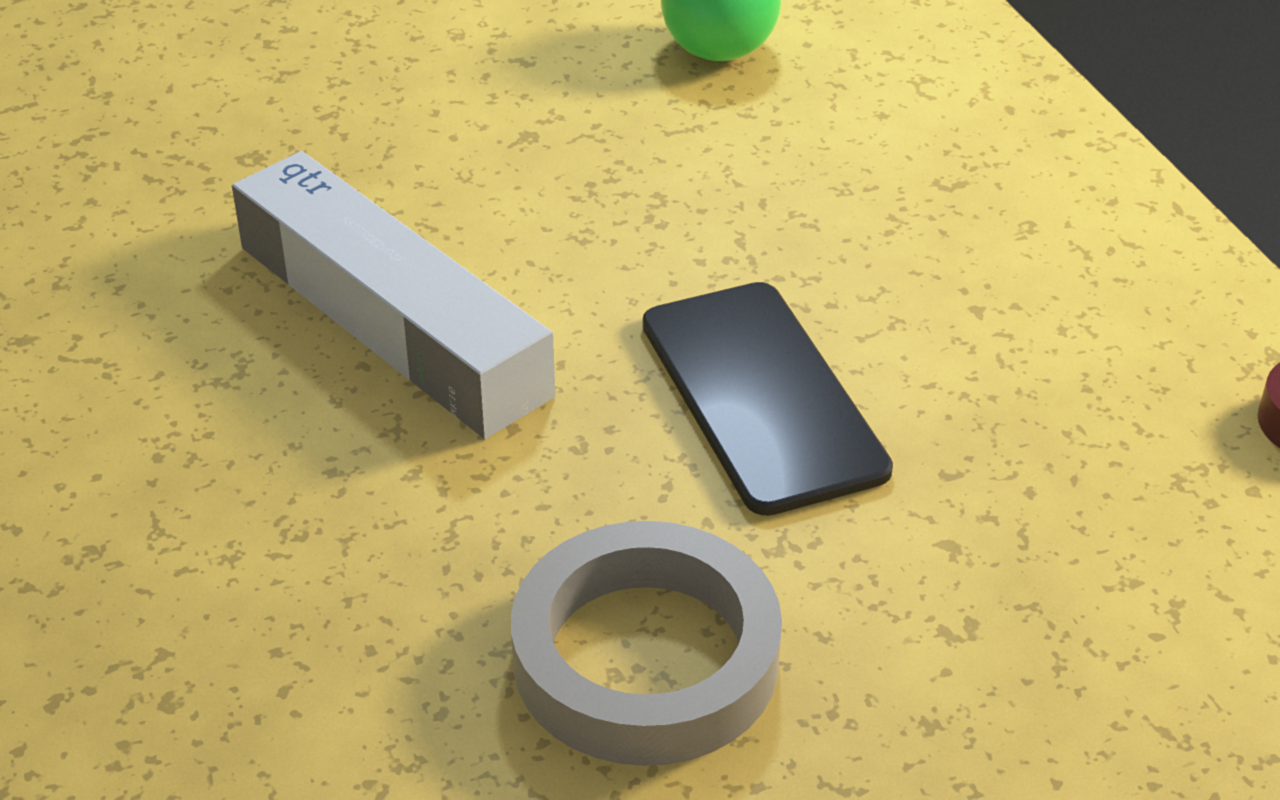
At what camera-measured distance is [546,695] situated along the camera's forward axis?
0.756 metres

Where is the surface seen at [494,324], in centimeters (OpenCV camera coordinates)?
(-6.4, -3.3, 88.8)

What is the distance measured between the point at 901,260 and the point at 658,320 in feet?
0.435

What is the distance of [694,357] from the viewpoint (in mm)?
920

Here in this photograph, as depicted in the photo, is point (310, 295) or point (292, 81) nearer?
point (310, 295)

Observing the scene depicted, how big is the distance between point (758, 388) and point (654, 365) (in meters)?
0.054

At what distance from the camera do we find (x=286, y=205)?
95.2 centimetres

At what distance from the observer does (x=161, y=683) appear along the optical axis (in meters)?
0.788

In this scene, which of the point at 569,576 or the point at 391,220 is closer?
the point at 569,576

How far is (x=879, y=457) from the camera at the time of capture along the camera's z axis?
0.872 metres

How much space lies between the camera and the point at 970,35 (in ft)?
3.734

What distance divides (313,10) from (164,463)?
375mm

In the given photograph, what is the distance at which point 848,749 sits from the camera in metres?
0.765

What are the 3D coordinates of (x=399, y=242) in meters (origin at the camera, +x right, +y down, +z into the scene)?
(-0.112, -0.073, 0.931)

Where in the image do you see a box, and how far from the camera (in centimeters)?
(397, 293), 90.4 centimeters

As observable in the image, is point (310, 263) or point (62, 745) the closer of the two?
point (62, 745)

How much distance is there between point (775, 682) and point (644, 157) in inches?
14.14

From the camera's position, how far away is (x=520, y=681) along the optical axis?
0.777 metres
